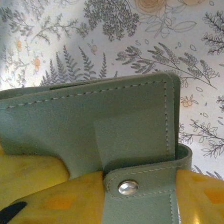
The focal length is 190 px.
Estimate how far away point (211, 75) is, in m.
0.162
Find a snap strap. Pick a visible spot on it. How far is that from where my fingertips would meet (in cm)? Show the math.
Where the fingertips would meet: at (141, 179), depth ≈ 9.3 cm
Snap strap: at (128, 186), depth ≈ 8.8 cm
Ahead = object depth − fingertip depth = 8.8 − 9.3 = -0.5 cm
Right of the fingertips ≈ -0.6 cm
Down from the fingertips ≈ 0.1 cm
Total distance = √(ahead² + right² + down²) = √((-0.5)² + (-0.6)² + 0.1²) = 0.8 cm
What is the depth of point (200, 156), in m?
0.178
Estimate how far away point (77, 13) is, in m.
0.233
